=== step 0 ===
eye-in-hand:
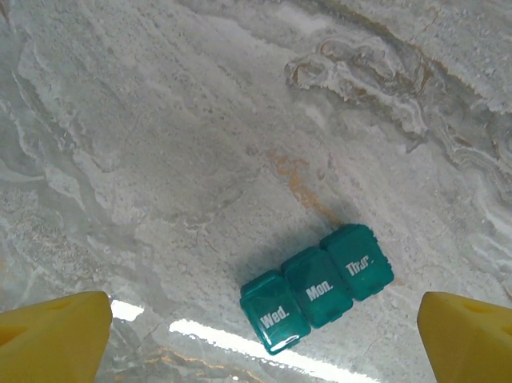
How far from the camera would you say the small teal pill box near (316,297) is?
about 17.7 cm

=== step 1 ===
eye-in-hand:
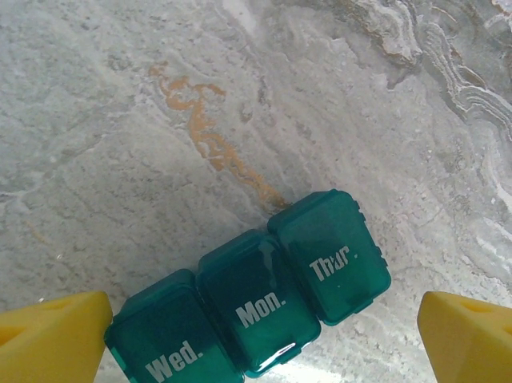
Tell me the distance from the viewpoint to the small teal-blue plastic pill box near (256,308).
about 9.4 cm

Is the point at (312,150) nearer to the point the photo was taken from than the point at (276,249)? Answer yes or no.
no

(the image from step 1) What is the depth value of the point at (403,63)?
about 13.3 cm

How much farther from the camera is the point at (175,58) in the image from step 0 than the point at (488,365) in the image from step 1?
13.0 cm

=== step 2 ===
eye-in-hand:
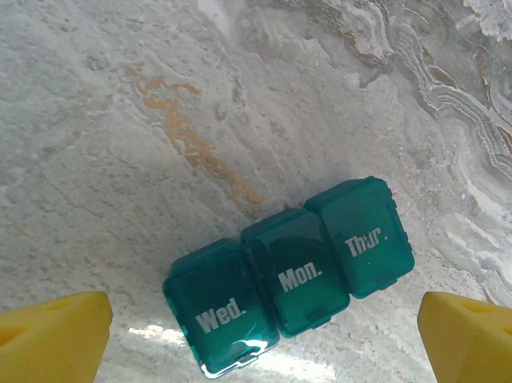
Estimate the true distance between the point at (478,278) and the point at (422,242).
about 3.8 cm

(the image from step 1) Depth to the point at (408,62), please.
about 13.3 cm

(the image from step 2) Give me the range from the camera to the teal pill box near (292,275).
about 10.9 cm

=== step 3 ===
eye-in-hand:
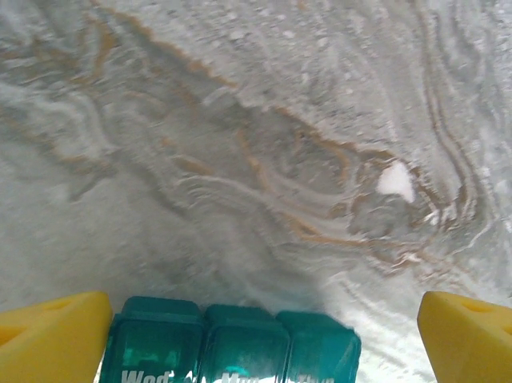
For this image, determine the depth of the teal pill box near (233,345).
about 9.5 cm

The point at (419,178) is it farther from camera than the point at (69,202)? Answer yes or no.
yes

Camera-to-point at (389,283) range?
about 14.6 cm

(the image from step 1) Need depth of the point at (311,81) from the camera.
about 12.4 cm

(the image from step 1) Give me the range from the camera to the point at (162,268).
about 11.3 cm

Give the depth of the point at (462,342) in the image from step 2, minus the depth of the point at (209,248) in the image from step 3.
-4.8 cm

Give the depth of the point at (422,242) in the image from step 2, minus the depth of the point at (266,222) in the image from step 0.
-5.3 cm

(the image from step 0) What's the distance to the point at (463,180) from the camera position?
about 21.7 cm

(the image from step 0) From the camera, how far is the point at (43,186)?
about 18.3 cm

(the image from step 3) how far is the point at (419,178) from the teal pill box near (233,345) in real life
about 11.6 cm

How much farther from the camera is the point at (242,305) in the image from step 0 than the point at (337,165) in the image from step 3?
3.7 cm

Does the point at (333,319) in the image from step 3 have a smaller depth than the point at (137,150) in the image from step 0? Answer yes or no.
yes

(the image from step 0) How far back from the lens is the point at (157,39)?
about 19.4 cm

